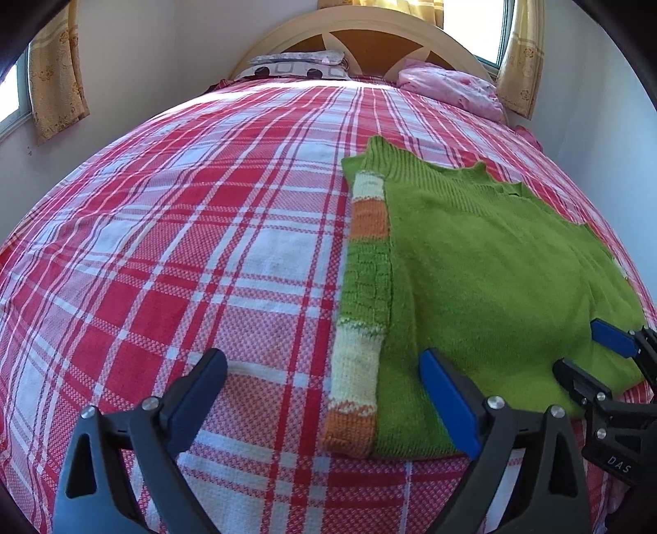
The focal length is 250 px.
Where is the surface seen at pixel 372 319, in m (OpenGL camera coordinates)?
(0.024, -0.019, -0.113)

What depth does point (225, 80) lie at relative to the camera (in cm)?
117.0

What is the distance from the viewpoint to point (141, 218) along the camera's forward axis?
18.4cm

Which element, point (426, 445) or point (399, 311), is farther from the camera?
point (399, 311)

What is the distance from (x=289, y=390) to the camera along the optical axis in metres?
0.104

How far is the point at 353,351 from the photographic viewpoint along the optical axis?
0.104 meters

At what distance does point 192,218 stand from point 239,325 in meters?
0.113

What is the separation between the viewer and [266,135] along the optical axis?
297 mm

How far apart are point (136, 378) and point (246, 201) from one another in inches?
6.17

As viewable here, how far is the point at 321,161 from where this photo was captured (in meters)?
0.248

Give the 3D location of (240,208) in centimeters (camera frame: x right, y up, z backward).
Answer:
(-6.5, 5.7, -19.0)

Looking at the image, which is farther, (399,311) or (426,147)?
(426,147)

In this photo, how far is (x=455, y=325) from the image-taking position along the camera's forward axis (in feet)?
0.377

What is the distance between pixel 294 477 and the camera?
78 millimetres

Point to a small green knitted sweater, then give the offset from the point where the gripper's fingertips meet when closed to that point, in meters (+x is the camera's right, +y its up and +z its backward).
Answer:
(485, 263), offset (0.107, 0.045, -0.006)

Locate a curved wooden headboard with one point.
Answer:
(369, 29)

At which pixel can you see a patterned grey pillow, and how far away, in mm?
[296, 66], 938 mm

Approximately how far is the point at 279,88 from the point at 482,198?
784 mm

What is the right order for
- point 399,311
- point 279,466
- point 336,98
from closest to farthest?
point 279,466 → point 399,311 → point 336,98

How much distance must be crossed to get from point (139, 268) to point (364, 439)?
17.4 centimetres
